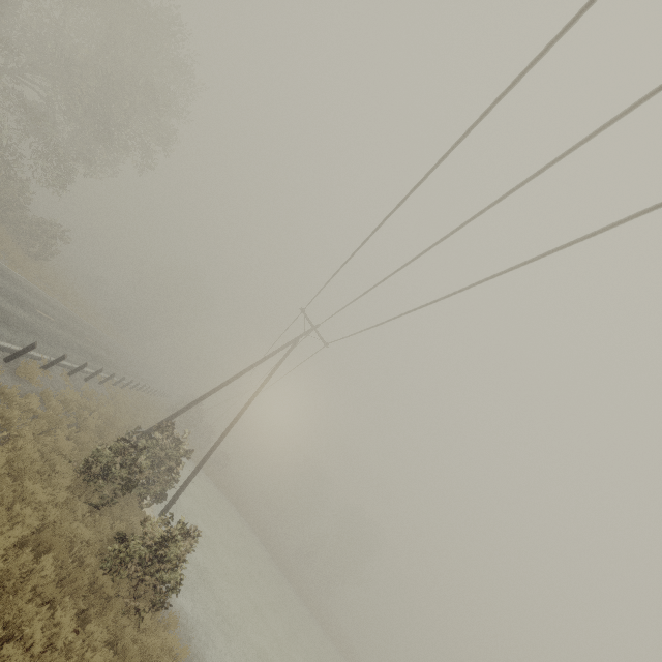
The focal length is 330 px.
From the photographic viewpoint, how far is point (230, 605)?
17078 millimetres

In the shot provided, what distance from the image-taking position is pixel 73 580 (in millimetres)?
7102

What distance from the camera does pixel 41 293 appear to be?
22312mm

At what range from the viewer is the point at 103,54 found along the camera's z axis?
70.9ft

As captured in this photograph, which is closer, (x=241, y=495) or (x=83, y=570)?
(x=83, y=570)

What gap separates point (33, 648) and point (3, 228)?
2803cm

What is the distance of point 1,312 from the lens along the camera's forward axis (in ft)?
44.0

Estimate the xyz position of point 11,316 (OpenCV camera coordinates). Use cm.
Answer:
(-1371, -64, 1422)

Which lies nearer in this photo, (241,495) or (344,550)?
(241,495)

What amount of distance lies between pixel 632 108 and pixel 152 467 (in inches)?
642

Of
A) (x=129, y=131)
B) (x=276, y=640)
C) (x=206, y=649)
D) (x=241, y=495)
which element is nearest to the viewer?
(x=206, y=649)

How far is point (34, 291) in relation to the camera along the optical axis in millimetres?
20781

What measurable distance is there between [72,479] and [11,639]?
496 cm

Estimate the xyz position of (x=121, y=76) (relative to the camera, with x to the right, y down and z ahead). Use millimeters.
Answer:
(-14189, -17272, 22422)

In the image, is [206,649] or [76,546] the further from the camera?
[206,649]

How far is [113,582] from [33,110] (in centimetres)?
2852

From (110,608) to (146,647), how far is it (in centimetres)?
152

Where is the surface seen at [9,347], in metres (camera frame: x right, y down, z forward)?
(-11.91, 0.59, 12.27)

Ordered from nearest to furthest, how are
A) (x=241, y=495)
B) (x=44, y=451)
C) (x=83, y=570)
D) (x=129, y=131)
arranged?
(x=83, y=570), (x=44, y=451), (x=129, y=131), (x=241, y=495)

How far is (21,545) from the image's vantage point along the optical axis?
6895 millimetres

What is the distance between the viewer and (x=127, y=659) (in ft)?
21.6

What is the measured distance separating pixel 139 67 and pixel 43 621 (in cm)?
3091
